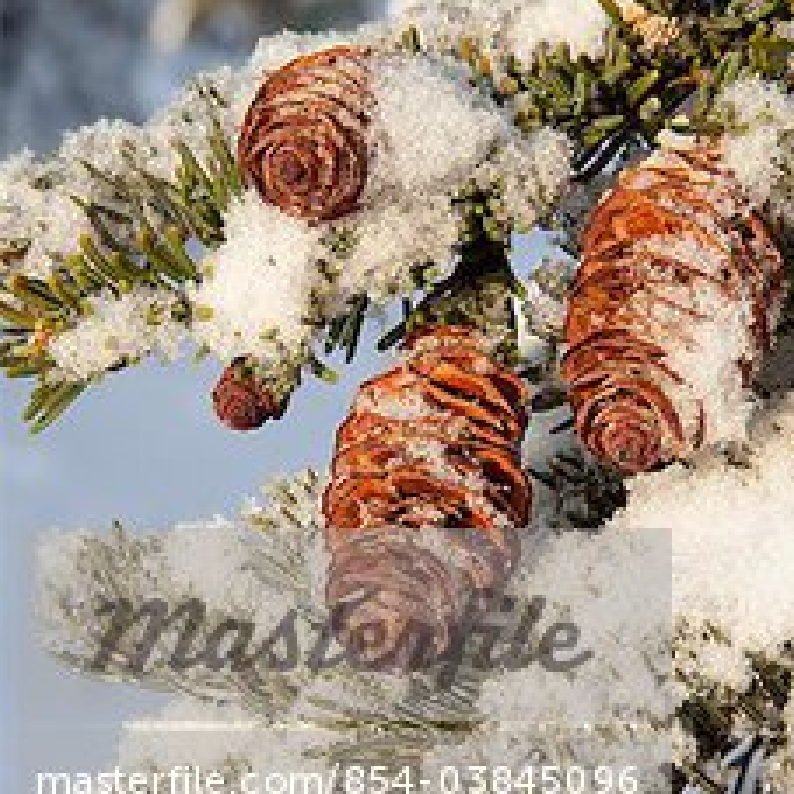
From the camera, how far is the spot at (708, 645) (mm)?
I'd estimate 378 millimeters.
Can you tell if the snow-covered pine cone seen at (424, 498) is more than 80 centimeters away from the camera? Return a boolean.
False
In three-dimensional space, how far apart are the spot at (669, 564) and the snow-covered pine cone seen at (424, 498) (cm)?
About 3.6 centimeters, straight-line.
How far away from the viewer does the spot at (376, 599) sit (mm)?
Close to 377 millimeters.
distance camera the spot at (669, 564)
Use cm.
Looks like 39.0 centimeters.
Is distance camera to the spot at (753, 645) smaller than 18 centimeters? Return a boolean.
False
